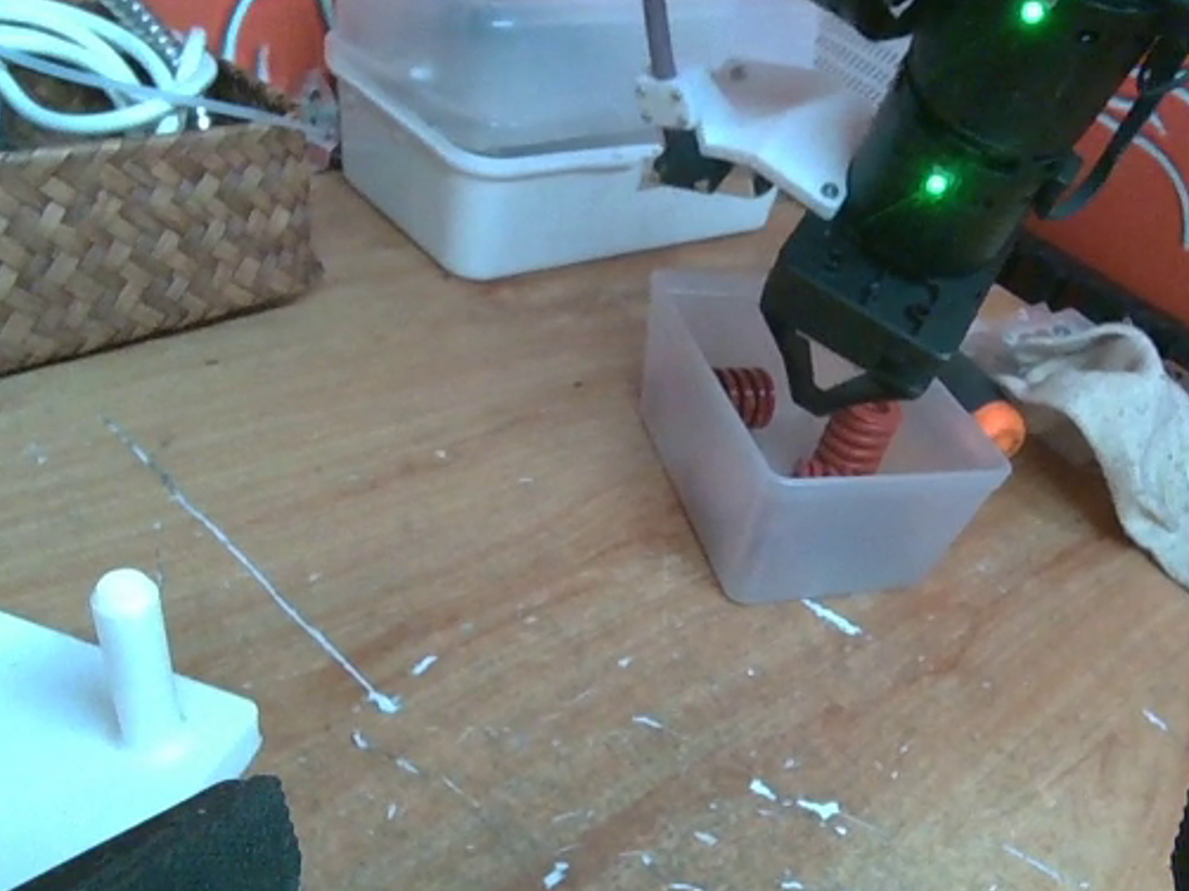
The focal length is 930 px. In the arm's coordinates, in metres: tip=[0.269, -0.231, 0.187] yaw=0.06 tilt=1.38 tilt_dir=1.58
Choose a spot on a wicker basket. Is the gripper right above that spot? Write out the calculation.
Wicker basket: at (103, 242)
Where the gripper would land: below the image
Offset right in the image ≈ -0.221 m
Offset up in the image ≈ 0.275 m
Image right, in the arm's axes = (cos(yaw), sin(yaw)) = (cos(0.06), sin(0.06)) = (0.998, 0.060)
Image up, in the arm's axes = (-sin(yaw), cos(yaw)) = (-0.060, 0.998)
Move = offset right · image right + offset up · image up = -0.221 · (0.998, 0.060) + 0.275 · (-0.060, 0.998) = (-0.237, 0.261) m
Goal = tip + move = (0.269, -0.231) + (-0.237, 0.261) = (0.032, 0.030) m
Distance to move = √((-0.237)² + 0.261²) = 0.353 m
Lined up (within 0.02 m)? 0.353 ≥ 0.02, so no
